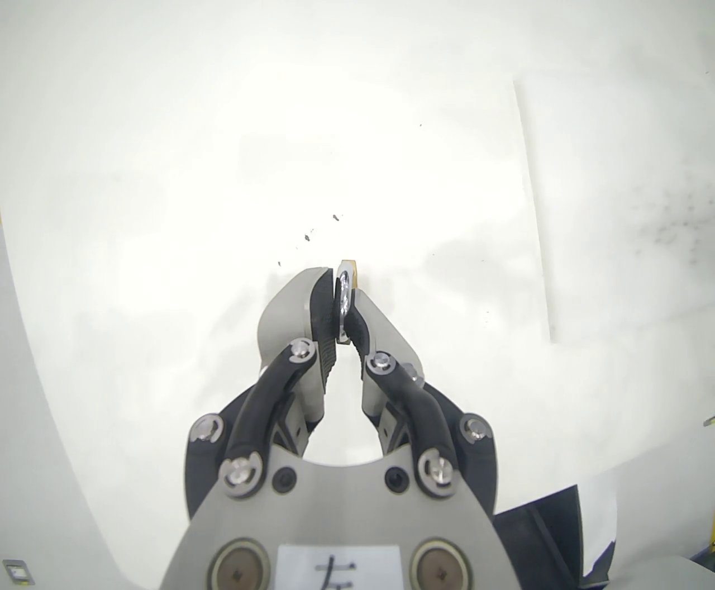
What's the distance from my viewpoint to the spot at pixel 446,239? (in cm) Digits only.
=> 19.2
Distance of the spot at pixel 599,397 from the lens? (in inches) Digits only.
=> 8.3
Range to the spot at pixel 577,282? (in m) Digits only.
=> 0.200
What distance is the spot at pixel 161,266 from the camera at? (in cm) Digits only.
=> 17.7
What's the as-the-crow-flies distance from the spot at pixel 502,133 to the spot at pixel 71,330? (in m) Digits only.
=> 0.337
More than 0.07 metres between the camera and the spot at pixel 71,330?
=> Yes.
